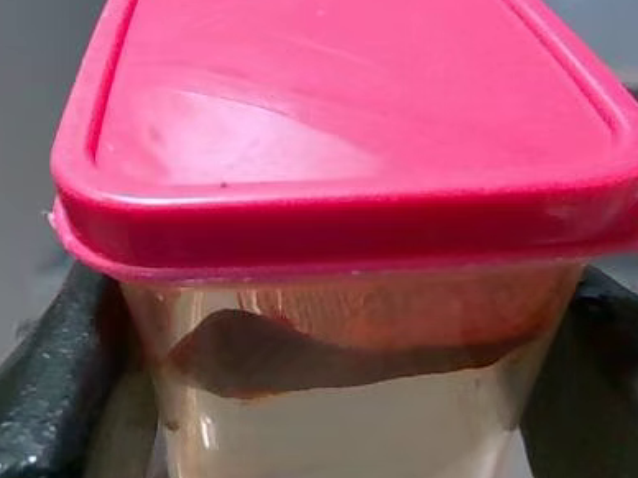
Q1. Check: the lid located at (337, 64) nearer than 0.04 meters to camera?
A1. no

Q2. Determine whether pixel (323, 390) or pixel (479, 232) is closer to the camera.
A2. pixel (479, 232)

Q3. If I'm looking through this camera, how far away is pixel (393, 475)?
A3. 0.097 meters

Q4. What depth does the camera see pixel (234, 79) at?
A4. 0.078 meters

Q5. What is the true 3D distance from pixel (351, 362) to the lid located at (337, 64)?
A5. 0.036 meters

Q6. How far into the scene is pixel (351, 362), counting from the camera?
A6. 0.080 meters

